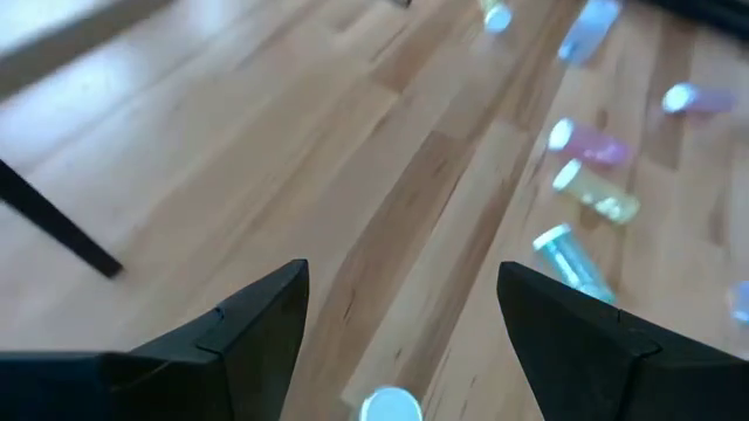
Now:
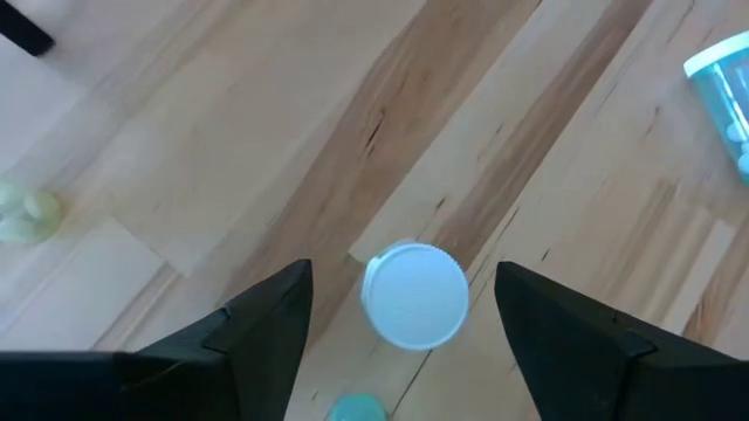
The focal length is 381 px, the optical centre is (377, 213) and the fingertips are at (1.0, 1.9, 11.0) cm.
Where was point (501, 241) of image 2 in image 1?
[442, 376]
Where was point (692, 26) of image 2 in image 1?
[536, 215]
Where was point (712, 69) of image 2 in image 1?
[550, 245]
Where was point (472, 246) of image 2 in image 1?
[423, 382]
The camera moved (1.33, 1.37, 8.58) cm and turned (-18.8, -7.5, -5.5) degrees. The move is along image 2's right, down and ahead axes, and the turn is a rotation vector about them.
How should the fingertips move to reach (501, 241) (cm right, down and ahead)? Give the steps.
Match in image 1: (442, 376)
Lens distortion: small
Corrected for the turn = (442, 376) rotated by (18.8, 7.5, 5.5) degrees = (478, 252)
Parallax in x = 478 - 501 = -23 px
Pixels from centre = 478 - 377 = 101 px
Depth = (focal length * move right - pixels from centre * move ahead) / parallax = (381 * 1.33 - 101 * 8.58) / (-23) = (506.73 - 866.58) / (-23) = -359.85 / (-23) = 15.6 cm
Right of the camera = (x - centre x) * depth / focal length = (501 - 377) * 15.6 / 381 = 5.1 cm
Down from the camera = (y - centre y) * depth / focal length = (241 - 213) * 15.6 / 381 = 1.1 cm
From the fingertips = (right, down, depth) - fingertips = (5.1, 1.1, 15.6) - (1.0, 1.9, 11.0) = (4.1, -0.8, 4.6) cm
Would closing now pinch that exact spot? no
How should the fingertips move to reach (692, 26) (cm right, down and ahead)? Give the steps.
Match in image 1: (536, 215)
Lens distortion: small
Corrected for the turn = (536, 215) rotated by (18.8, 7.5, 5.5) degrees = (614, 101)
Parallax in x = 614 - 692 = -78 px
Pixels from centre = 614 - 377 = 237 px
Depth = (focal length * move right - pixels from centre * move ahead) / parallax = (381 * 1.33 - 237 * 8.58) / (-78) = (506.73 - 2033.46) / (-78) = -1526.73 / (-78) = 19.6 cm
Right of the camera ≈ 16.5 cm
Down from the camera ≈ -9.7 cm
From the fingertips = (right, down, depth) - fingertips = (16.5, -9.7, 19.6) - (1.0, 1.9, 11.0) = (15.5, -11.6, 8.6) cm
Would closing now pinch that exact spot? no
